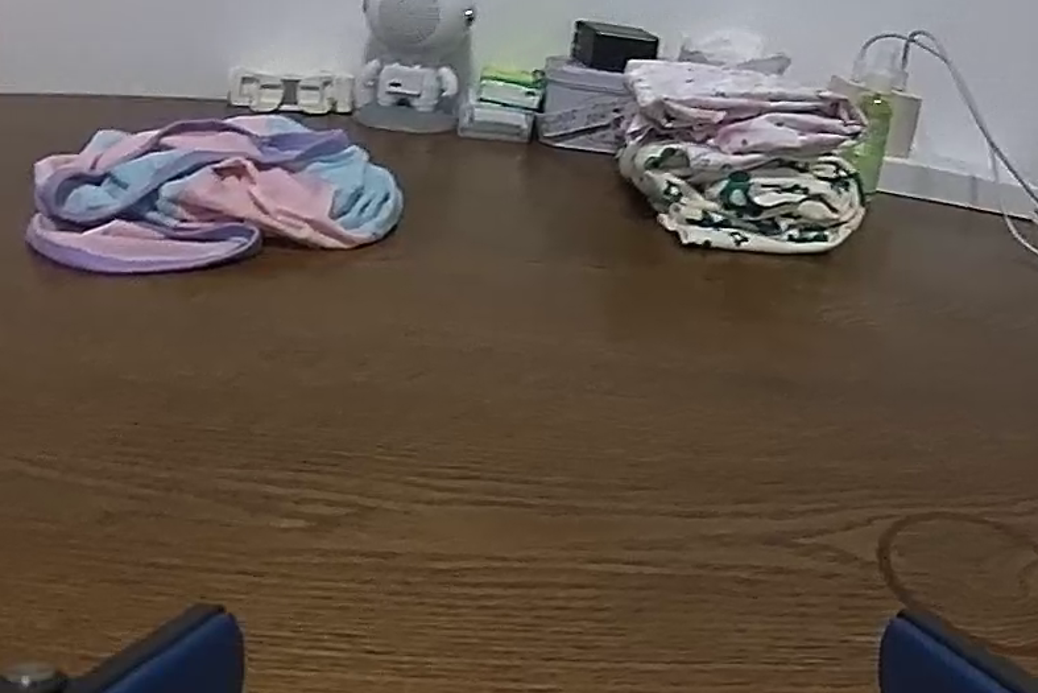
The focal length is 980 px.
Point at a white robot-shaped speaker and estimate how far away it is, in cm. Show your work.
Location: (421, 16)
Edges: (369, 41), (463, 51)
Apparent size = sqrt((463 - 369)^2 + (51 - 41)^2) = 95 px
Real size: about 7.4 cm
Depth = focal length * real size / apparent size = 980 * 7.4 / 95 = 76.3 cm
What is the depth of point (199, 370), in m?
0.361
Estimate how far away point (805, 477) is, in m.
0.356
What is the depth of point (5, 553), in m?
0.249
